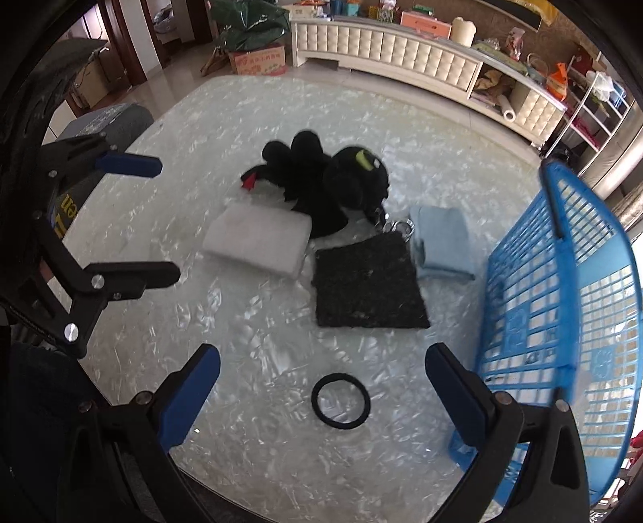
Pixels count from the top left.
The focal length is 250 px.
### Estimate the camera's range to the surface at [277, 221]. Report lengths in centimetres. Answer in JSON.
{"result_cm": 20.5}

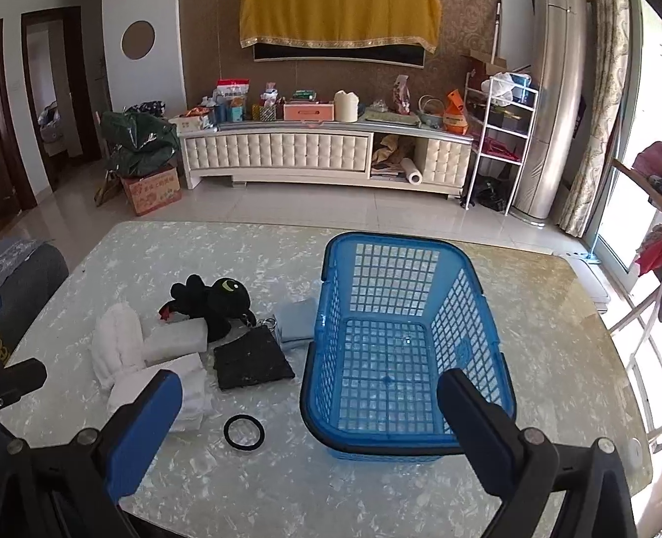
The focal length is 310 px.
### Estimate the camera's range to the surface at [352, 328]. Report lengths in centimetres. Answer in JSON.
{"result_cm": 42.2}

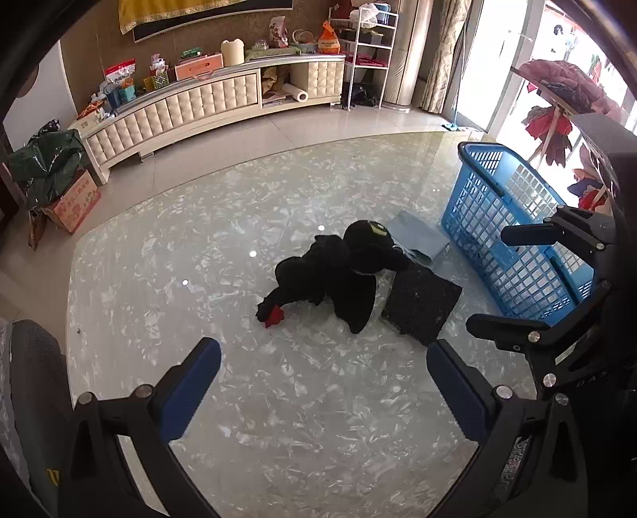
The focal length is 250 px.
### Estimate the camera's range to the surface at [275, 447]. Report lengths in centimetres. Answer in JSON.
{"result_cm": 17.8}

